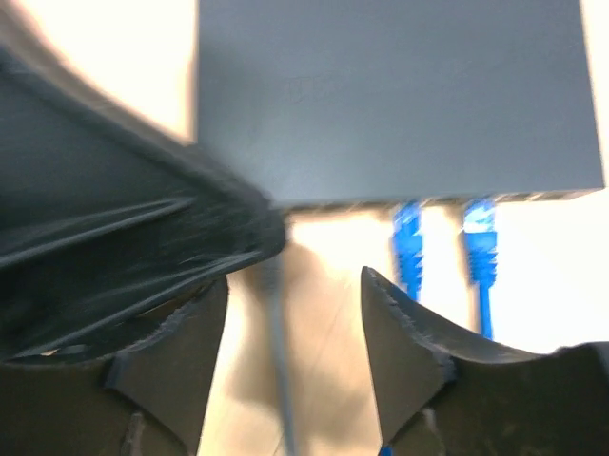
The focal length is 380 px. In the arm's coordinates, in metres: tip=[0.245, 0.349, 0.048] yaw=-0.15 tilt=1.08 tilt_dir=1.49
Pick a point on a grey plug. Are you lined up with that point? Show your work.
Grey plug: pixel (274, 285)
Spot straight below the gripper: (300, 282)
Offset right in the image ≈ -0.011 m
Offset up in the image ≈ -0.002 m
Image right, in the arm's axes = (cos(yaw), sin(yaw)) = (cos(-0.15), sin(-0.15)) = (0.989, -0.149)
Image up, in the arm's axes = (-sin(yaw), cos(yaw)) = (0.149, 0.989)
Move = offset right · image right + offset up · image up = -0.011 · (0.989, -0.149) + (-0.002) · (0.149, 0.989) = (-0.011, 0.000) m
New position = tip + move = (0.245, 0.349) + (-0.011, 0.000) = (0.234, 0.349) m
Distance to move = √((-0.011)² + 0.000²) = 0.011 m
Lined up (within 0.02 m)? 0.011 < 0.02, so yes
